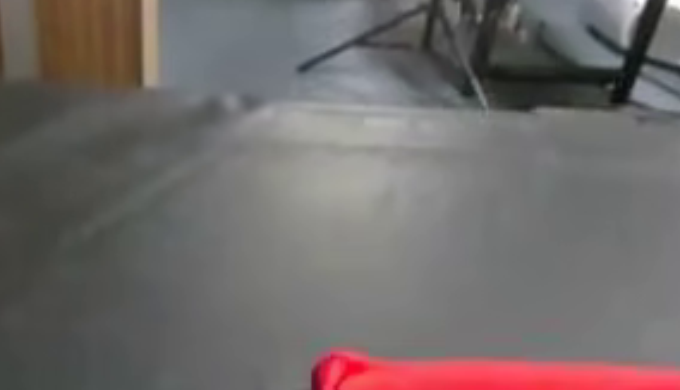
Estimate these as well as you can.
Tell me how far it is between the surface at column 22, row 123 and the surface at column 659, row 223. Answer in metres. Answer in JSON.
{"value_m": 0.330}
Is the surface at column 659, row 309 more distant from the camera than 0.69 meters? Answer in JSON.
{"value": false}
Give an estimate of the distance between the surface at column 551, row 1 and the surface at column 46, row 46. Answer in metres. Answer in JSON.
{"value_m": 2.615}
